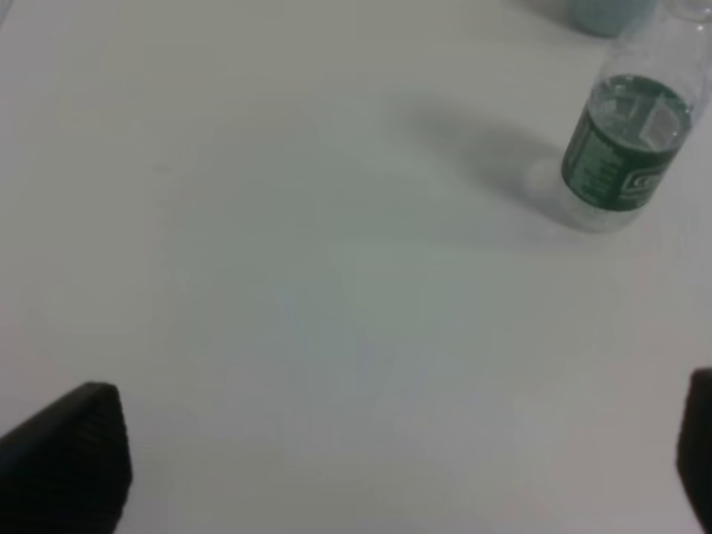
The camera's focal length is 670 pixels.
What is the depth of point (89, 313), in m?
0.374
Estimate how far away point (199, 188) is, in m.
0.440
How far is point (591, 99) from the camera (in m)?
0.384
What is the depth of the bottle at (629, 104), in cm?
36.0
